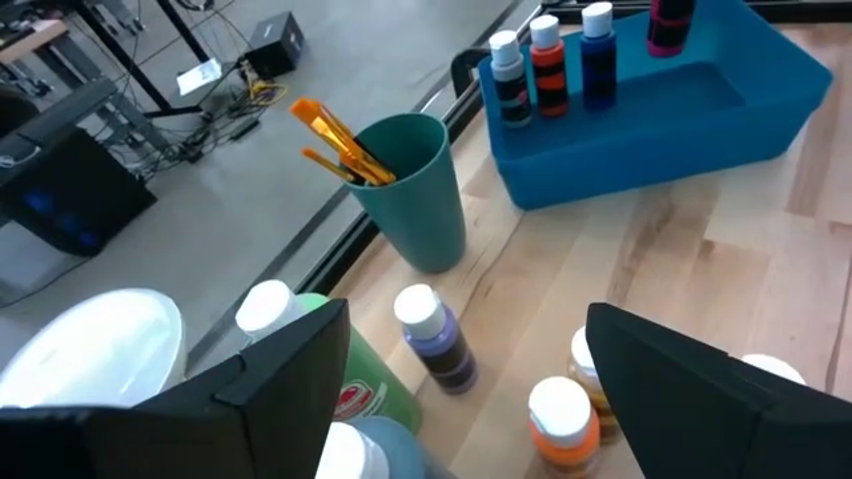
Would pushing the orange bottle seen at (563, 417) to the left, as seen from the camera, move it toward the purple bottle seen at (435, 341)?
yes
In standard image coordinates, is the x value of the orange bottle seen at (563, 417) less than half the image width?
no
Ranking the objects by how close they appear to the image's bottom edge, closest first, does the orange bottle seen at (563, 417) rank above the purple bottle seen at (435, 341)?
yes
